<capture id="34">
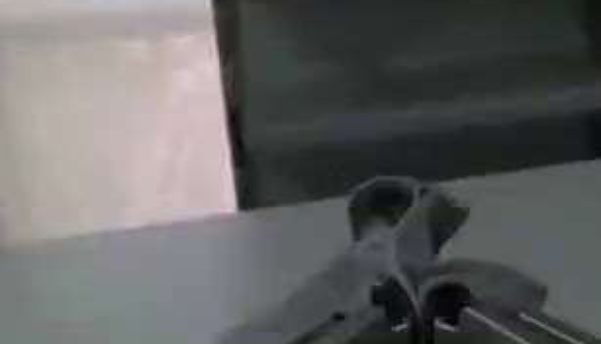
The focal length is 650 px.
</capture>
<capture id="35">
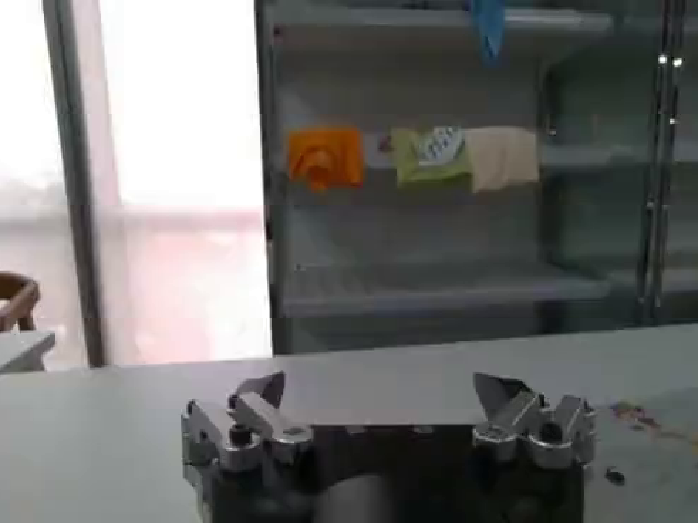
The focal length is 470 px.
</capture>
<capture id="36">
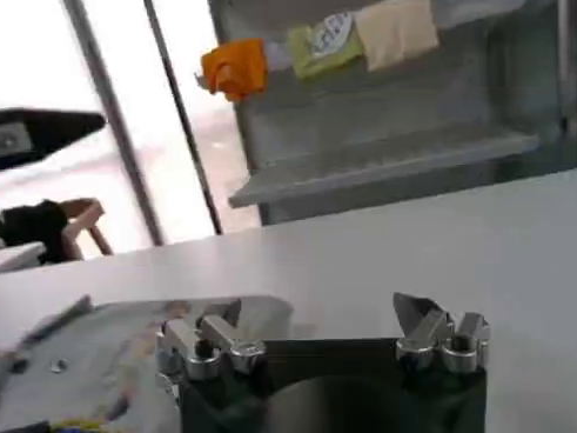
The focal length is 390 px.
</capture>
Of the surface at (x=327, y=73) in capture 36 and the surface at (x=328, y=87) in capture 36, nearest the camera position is the surface at (x=327, y=73) in capture 36.
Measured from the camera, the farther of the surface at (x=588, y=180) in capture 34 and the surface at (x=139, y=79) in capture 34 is the surface at (x=139, y=79) in capture 34.
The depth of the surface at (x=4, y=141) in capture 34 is 1.8 m.
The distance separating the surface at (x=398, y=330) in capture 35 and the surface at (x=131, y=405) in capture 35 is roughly 1.2 m.
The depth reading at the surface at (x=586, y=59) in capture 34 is 1.5 m.
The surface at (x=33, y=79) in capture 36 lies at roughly 2.0 m from the camera.
